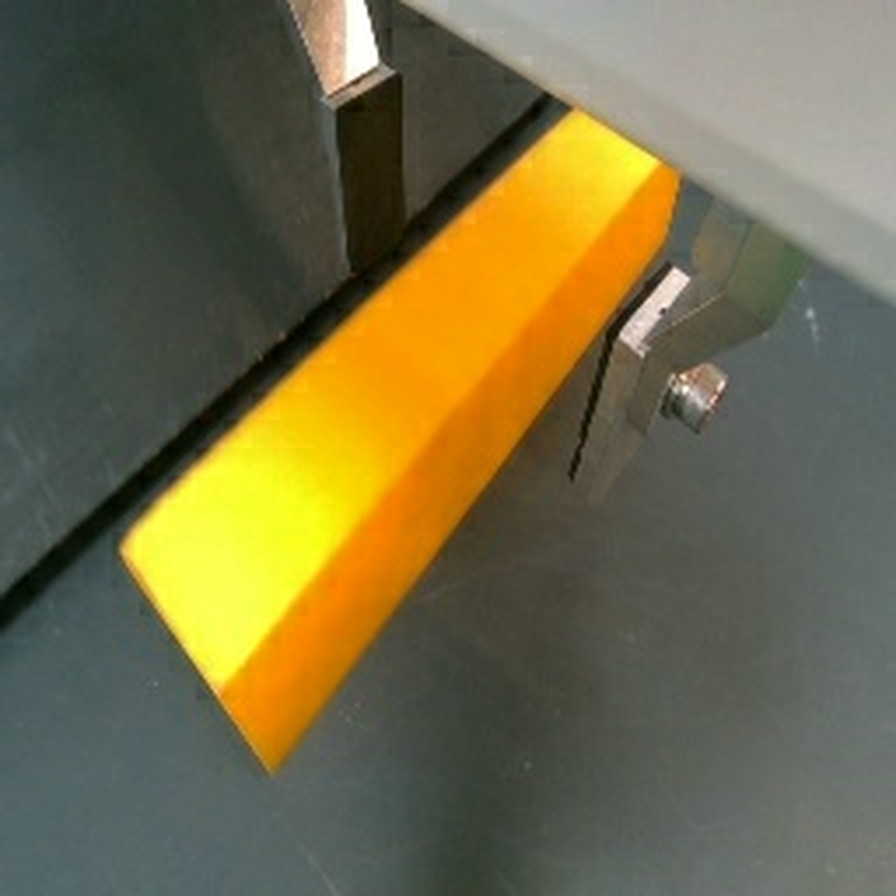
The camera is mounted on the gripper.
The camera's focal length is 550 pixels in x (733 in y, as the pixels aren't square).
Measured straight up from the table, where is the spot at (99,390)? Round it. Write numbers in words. two centimetres
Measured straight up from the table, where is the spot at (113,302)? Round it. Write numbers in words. three centimetres
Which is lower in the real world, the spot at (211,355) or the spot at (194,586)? the spot at (211,355)
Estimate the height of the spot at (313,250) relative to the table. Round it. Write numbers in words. two centimetres
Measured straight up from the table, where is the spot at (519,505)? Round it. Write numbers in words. zero centimetres
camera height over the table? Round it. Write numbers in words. thirteen centimetres
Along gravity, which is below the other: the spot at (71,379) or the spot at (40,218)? the spot at (71,379)
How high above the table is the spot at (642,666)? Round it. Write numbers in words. zero centimetres
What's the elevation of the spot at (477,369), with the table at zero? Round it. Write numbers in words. four centimetres
